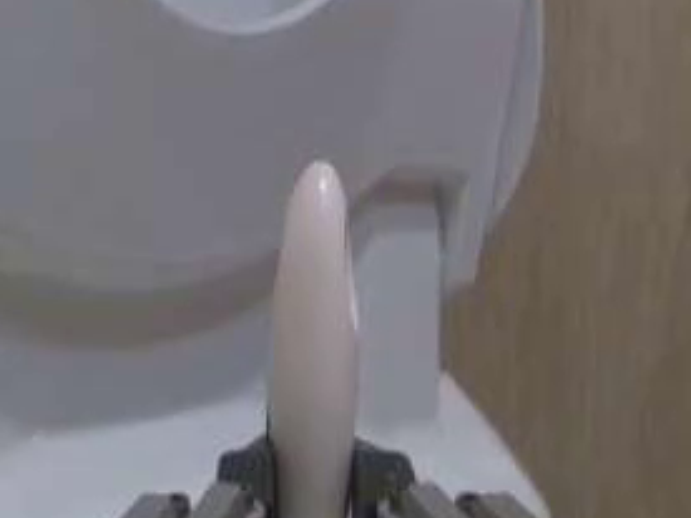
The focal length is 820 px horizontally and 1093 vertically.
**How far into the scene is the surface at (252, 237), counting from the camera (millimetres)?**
298 mm

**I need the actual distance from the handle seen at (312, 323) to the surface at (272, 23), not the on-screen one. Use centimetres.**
13 cm

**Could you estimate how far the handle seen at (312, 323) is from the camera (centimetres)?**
19 cm

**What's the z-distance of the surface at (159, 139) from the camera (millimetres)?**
258 mm

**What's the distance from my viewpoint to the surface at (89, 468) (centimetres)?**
27 cm

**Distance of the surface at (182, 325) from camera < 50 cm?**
yes

